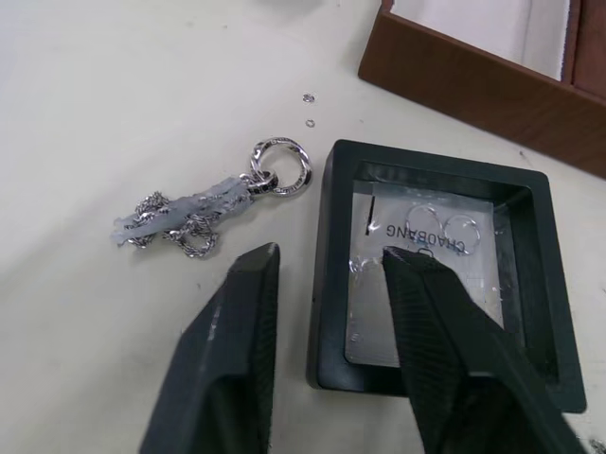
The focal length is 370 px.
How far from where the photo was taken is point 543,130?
13.4 centimetres

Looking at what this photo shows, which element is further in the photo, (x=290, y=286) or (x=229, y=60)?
(x=229, y=60)

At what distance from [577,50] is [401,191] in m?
0.078

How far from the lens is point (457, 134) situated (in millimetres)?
142

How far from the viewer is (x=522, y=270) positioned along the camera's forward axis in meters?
0.113

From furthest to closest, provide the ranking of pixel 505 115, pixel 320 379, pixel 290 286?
pixel 505 115, pixel 290 286, pixel 320 379

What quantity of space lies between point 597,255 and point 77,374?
0.170 meters

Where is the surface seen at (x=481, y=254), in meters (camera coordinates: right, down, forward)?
(0.058, 0.009, 0.119)

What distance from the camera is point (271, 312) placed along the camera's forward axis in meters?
0.083

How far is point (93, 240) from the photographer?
0.357 feet

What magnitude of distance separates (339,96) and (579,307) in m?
0.112

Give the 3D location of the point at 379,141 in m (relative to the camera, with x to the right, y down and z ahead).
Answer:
(0.028, -0.031, 0.136)

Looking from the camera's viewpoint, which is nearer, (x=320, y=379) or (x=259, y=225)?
(x=320, y=379)

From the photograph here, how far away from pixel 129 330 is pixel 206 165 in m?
0.055

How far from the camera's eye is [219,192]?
0.114 metres

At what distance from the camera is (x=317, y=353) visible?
92mm

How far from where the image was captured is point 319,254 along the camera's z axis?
0.110 meters

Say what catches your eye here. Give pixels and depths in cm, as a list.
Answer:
- silver trinket [212,208]: 11.3 cm
